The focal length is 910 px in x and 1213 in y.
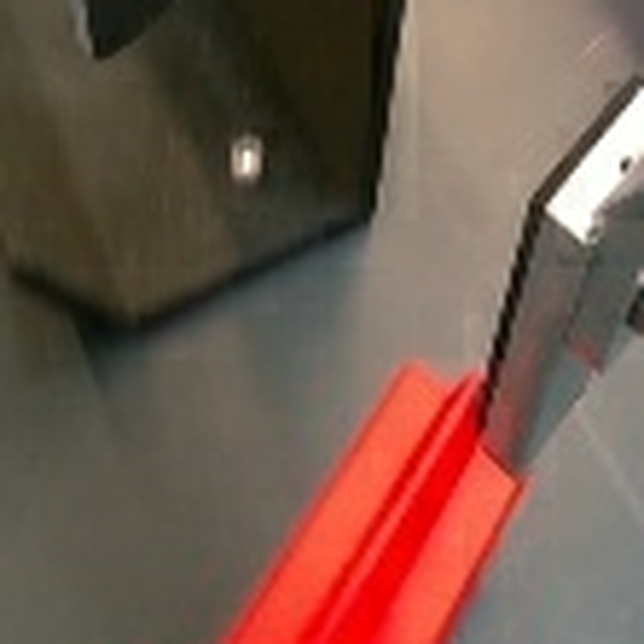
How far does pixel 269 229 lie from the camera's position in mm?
256

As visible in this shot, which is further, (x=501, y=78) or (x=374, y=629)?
(x=501, y=78)

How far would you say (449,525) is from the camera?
0.655 ft

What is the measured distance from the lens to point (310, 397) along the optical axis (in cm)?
23.9

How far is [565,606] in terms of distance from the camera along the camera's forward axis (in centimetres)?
21.8

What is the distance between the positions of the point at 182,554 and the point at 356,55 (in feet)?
0.347

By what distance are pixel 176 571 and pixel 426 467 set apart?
0.207 ft

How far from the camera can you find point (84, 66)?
28.0 centimetres

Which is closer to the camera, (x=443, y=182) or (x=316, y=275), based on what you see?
(x=316, y=275)

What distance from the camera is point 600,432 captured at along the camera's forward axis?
0.793 ft

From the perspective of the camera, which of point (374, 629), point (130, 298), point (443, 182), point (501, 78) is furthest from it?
point (501, 78)

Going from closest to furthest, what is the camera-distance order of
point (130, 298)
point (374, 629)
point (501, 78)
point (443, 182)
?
point (374, 629), point (130, 298), point (443, 182), point (501, 78)

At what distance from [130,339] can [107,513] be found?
0.040 metres

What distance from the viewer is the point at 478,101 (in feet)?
0.977

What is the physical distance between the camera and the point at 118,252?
0.247 meters

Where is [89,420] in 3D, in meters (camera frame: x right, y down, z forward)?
(-0.060, 0.019, 0.230)

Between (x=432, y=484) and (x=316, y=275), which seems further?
(x=316, y=275)

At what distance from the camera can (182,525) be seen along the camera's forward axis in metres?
0.219

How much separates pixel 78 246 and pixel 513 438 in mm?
139

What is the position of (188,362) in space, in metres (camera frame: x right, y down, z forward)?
(-0.036, 0.008, 0.241)

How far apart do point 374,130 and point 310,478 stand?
7.3 cm

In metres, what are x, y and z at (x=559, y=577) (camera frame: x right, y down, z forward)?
(0.057, 0.046, 0.221)

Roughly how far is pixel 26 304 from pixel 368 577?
11.9cm
